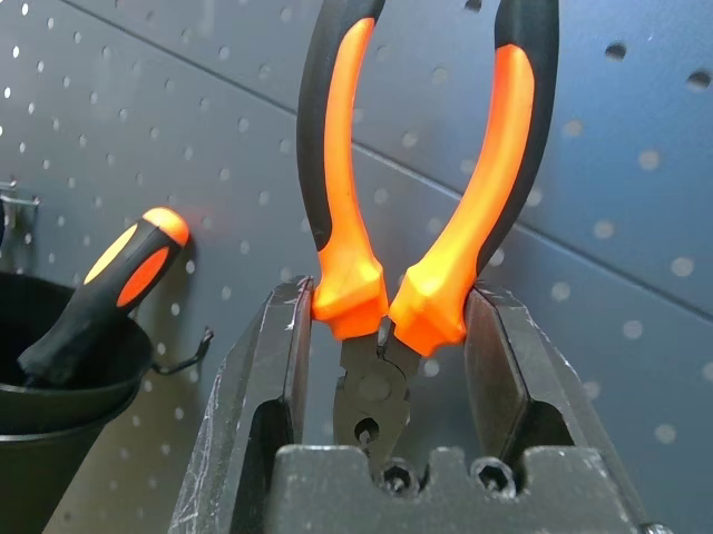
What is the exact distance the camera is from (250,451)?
0.226 ft

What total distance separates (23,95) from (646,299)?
13.22 inches

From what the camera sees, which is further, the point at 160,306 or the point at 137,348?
the point at 160,306

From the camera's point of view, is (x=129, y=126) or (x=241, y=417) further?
(x=129, y=126)

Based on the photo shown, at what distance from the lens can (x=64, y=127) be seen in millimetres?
250

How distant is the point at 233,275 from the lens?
0.206 metres

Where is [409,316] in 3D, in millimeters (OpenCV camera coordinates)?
(14, 12, 107)

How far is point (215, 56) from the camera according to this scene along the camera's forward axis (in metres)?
0.202

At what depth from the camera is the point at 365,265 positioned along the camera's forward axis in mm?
107

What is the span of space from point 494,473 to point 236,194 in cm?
16.9

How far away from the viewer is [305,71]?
0.313 feet

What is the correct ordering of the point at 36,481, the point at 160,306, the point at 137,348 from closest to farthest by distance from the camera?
the point at 36,481, the point at 137,348, the point at 160,306

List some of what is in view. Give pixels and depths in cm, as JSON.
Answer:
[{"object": "orange-handled pliers", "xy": [340, 146], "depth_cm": 9.8}]

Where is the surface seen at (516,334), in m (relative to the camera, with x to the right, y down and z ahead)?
(0.034, 0.014, 0.090)

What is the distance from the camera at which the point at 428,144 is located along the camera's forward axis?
165mm

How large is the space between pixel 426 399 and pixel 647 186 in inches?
4.13

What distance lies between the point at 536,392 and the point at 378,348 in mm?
46

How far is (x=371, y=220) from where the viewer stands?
0.176m
